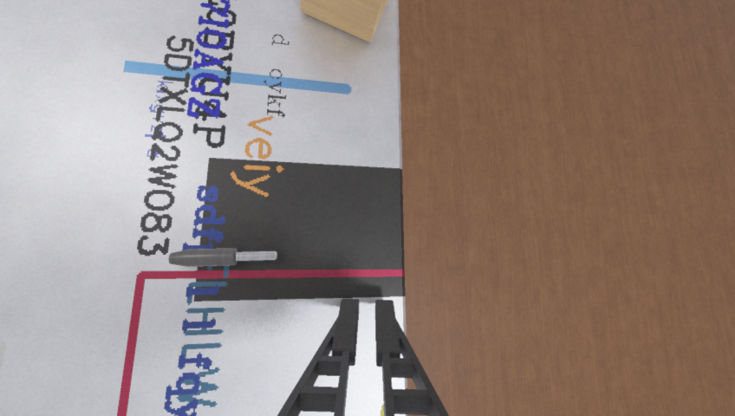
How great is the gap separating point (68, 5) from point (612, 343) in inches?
58.60

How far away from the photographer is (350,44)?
0.537ft

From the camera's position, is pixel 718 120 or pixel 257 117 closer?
pixel 257 117

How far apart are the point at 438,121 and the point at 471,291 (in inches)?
24.55

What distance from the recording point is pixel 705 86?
4.463ft

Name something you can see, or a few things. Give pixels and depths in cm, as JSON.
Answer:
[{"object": "plug", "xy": [217, 256], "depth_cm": 12.5}]

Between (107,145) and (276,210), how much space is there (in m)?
0.082

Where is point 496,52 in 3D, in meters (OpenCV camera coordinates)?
(0.531, -0.642, 1.178)

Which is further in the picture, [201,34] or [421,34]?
[421,34]

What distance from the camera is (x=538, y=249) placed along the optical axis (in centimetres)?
105.0

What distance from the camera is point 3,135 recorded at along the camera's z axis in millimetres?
125

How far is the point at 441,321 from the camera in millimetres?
940

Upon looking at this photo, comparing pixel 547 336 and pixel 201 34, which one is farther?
pixel 547 336

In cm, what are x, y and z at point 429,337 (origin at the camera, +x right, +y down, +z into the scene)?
(20.1, 41.9, 92.4)

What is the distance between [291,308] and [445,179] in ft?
3.175

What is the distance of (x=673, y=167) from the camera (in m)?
1.233

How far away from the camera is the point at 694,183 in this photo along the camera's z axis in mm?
1239

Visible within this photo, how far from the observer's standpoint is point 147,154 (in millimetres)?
134
